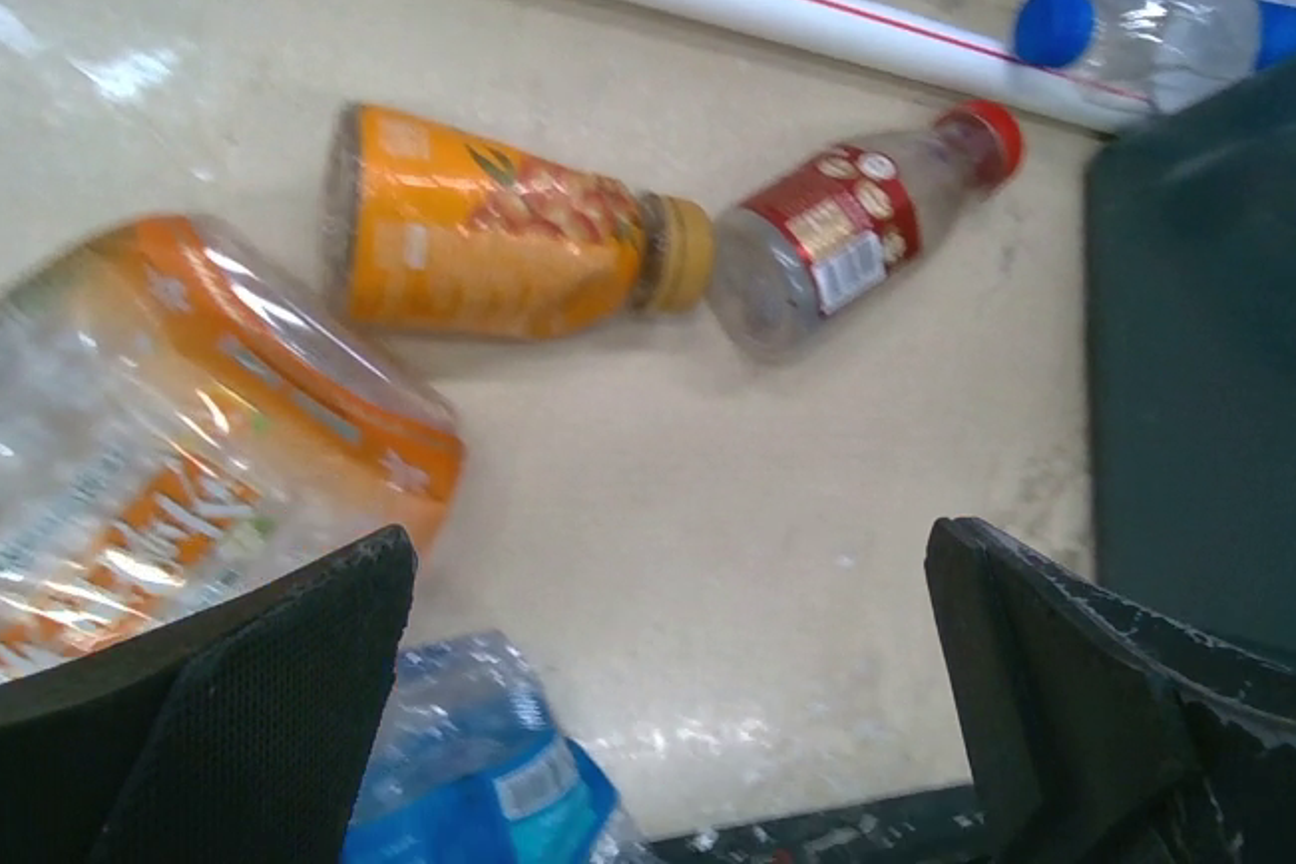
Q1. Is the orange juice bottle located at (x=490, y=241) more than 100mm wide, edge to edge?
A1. nope

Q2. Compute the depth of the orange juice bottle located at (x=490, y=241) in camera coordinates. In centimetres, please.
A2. 23.7

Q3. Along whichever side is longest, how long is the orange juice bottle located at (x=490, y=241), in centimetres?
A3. 11.6

